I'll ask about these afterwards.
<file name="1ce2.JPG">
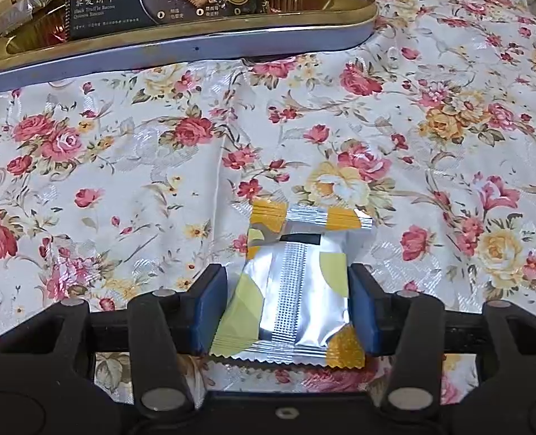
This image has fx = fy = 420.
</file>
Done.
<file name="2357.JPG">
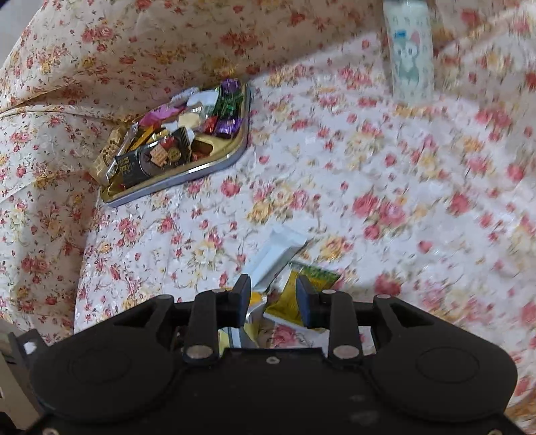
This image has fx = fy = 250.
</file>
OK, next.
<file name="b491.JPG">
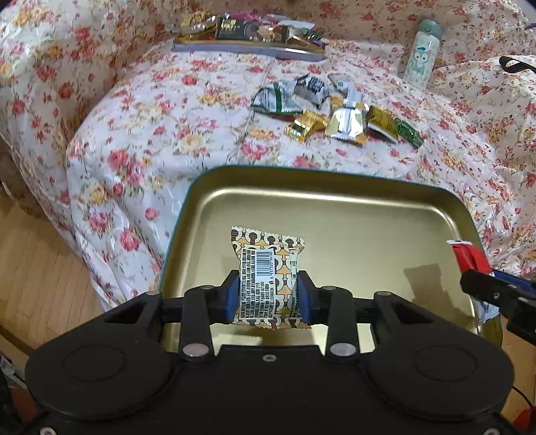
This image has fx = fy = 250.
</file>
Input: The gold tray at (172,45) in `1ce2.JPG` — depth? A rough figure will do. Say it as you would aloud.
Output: Twenty-four centimetres.
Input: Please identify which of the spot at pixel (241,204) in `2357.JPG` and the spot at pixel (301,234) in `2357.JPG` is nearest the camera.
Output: The spot at pixel (301,234) in `2357.JPG`.
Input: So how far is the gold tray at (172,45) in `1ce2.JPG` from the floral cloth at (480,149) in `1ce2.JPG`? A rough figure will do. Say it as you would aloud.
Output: Twenty centimetres.
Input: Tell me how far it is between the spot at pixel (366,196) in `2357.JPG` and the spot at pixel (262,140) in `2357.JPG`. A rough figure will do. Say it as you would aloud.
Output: Sixteen centimetres.
